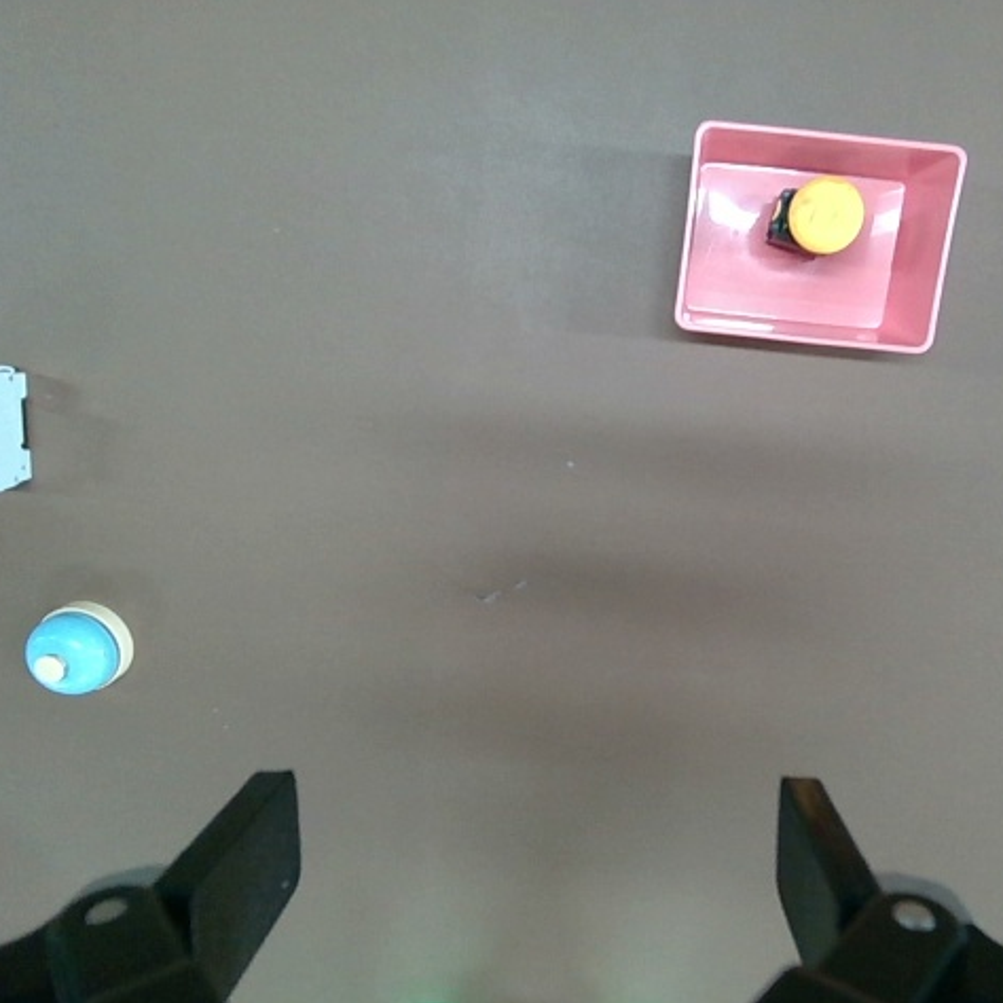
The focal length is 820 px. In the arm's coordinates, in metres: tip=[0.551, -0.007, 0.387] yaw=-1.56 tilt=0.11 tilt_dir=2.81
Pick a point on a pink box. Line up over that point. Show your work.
Pink box: pixel (860, 297)
Where the gripper would land: (598, 463)
Error right in the picture ≈ 0.166 m
Error up in the picture ≈ 0.105 m
Picture right, in the arm's axes = (cos(yaw), sin(yaw)) = (cos(-1.56), sin(-1.56)) = (0.011, -1.000)
Picture up, in the arm's axes = (-sin(yaw), cos(yaw)) = (1.000, 0.011)
Move = error right * picture right + error up * picture up = 0.166 * (0.011, -1.000) + 0.105 * (1.000, 0.011) = (0.107, -0.165) m
New position = tip + move = (0.551, -0.007) + (0.107, -0.165) = (0.658, -0.172) m
Length of the move = sqrt(0.107^2 + (-0.165)^2) = 0.197 m
Lined up already (within 0.02 m)? 0.197 >= 0.02, so no
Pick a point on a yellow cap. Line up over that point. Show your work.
Yellow cap: pixel (828, 212)
Where the gripper would land: (598, 463)
Error right in the picture ≈ 0.125 m
Error up in the picture ≈ 0.147 m
Picture right, in the arm's axes = (cos(yaw), sin(yaw)) = (cos(-1.56), sin(-1.56)) = (0.011, -1.000)
Picture up, in the arm's axes = (-sin(yaw), cos(yaw)) = (1.000, 0.011)
Move = error right * picture right + error up * picture up = 0.125 * (0.011, -1.000) + 0.147 * (1.000, 0.011) = (0.148, -0.123) m
New position = tip + move = (0.551, -0.007) + (0.148, -0.123) = (0.699, -0.130) m
Length of the move = sqrt(0.148^2 + (-0.123)^2) = 0.192 m
Lined up already (within 0.02 m)? 0.192 >= 0.02, so no
